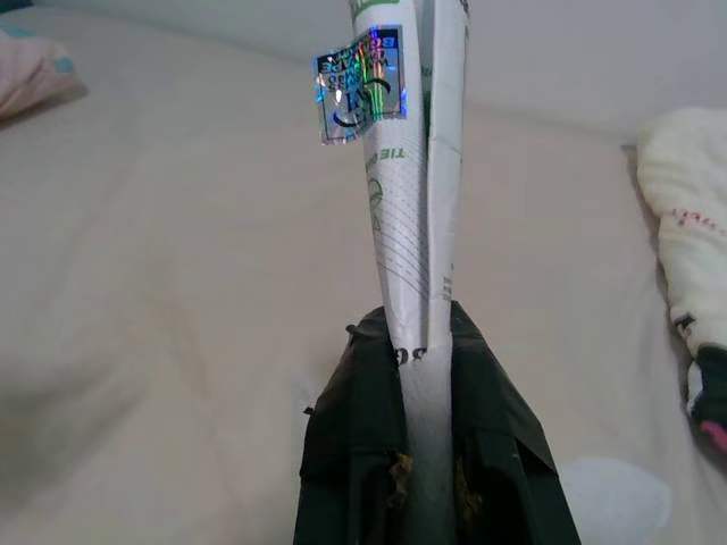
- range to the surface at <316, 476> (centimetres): 6.3
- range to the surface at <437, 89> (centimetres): 8.9
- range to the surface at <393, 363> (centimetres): 7.6
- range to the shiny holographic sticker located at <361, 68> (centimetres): 9.2
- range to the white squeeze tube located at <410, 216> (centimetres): 8.2
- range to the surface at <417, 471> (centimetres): 7.2
